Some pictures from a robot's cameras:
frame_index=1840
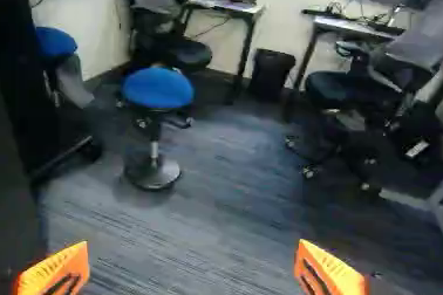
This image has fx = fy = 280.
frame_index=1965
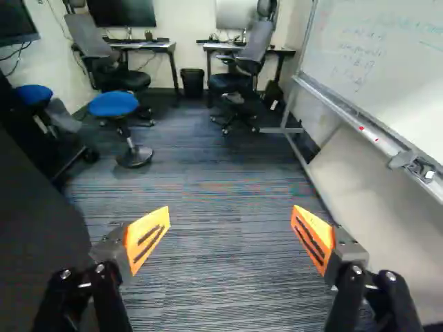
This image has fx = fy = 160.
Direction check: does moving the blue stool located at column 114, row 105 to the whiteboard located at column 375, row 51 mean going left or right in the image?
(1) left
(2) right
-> (2) right
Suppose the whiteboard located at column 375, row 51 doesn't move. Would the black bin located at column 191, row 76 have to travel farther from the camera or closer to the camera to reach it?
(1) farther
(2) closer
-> (2) closer
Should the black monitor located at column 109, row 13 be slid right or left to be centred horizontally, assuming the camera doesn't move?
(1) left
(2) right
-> (2) right
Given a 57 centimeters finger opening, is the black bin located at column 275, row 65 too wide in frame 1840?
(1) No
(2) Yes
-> (1) No
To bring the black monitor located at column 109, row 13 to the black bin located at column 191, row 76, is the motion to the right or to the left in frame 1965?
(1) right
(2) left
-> (1) right
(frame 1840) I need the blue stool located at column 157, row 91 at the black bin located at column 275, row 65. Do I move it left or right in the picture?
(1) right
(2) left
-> (1) right
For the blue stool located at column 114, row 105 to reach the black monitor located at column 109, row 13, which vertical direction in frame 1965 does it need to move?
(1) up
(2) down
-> (1) up
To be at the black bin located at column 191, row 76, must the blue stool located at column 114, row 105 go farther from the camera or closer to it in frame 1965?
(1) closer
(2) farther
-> (2) farther
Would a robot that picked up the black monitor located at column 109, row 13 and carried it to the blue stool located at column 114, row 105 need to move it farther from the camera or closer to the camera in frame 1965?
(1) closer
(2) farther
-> (1) closer
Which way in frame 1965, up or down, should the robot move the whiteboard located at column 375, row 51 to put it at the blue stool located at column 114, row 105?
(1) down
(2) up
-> (1) down
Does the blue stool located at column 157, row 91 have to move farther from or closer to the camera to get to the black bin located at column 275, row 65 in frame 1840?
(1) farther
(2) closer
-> (1) farther
